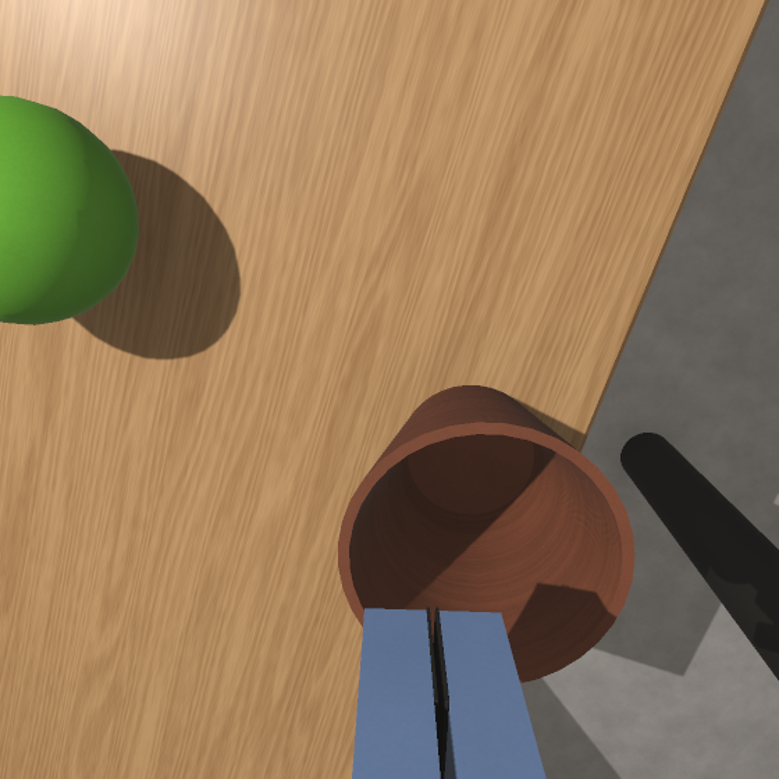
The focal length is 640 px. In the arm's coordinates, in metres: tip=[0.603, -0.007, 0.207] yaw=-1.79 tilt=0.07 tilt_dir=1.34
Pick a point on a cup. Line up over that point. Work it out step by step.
Cup: at (490, 529)
Going straight down, the gripper lands at: (435, 447)
Gap right in the image ≈ 0.021 m
Gap up in the image ≈ -0.026 m
Image right, in the arm's axes = (cos(yaw), sin(yaw)) = (cos(-1.79), sin(-1.79)) = (-0.217, -0.976)
Image up, in the arm's axes = (-sin(yaw), cos(yaw)) = (0.976, -0.217)
Move = gap right × image right + gap up × image up = 0.021 × (-0.217, -0.976) + (-0.026) × (0.976, -0.217) = (-0.030, -0.015) m
Goal = tip + move = (0.603, -0.007) + (-0.030, -0.015) = (0.573, -0.022) m
Distance to move = √((-0.030)² + (-0.015)²) = 0.034 m
Lined up to begin with (within 0.02 m)? 0.034 ≥ 0.02, so no
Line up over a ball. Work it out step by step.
Ball: at (59, 216)
Going straight down, the gripper lands at: (435, 447)
Gap right in the image ≈ -0.105 m
Gap up in the image ≈ 0.079 m
Image right, in the arm's axes = (cos(yaw), sin(yaw)) = (cos(-1.79), sin(-1.79)) = (-0.217, -0.976)
Image up, in the arm's axes = (-sin(yaw), cos(yaw)) = (0.976, -0.217)
Move = gap right × image right + gap up × image up = -0.105 × (-0.217, -0.976) + 0.079 × (0.976, -0.217) = (0.100, 0.085) m
Goal = tip + move = (0.603, -0.007) + (0.100, 0.085) = (0.703, 0.078) m
Distance to move = √(0.100² + 0.085²) = 0.131 m
Lined up to begin with (within 0.02 m)? 0.131 ≥ 0.02, so no
